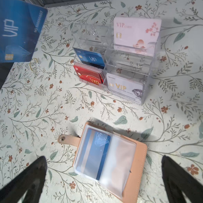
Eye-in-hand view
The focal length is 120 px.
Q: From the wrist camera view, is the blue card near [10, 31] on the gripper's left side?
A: yes
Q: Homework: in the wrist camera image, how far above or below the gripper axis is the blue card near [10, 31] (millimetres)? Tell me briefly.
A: You need 90 mm up.
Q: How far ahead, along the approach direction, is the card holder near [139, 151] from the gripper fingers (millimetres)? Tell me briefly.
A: The card holder near [139, 151]: 89 mm.
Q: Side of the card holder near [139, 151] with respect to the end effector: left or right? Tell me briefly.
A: From what I can see, right.
